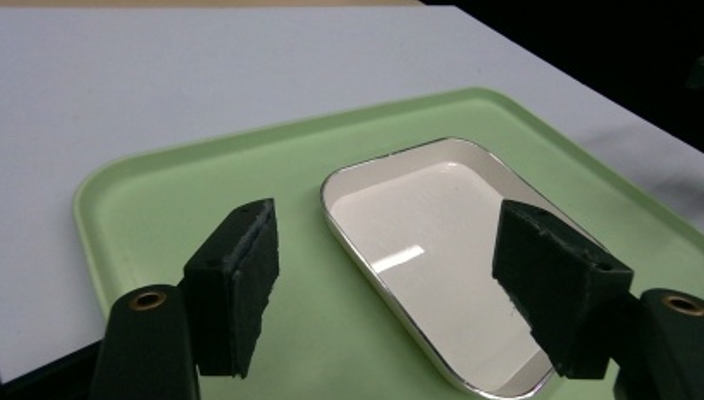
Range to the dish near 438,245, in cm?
About 23.3 cm.
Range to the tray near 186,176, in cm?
About 22.6 cm.
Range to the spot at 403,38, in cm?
About 47.1 cm.
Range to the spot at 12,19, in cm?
About 30.9 cm.
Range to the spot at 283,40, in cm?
About 39.3 cm.
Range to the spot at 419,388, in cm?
About 16.8 cm.
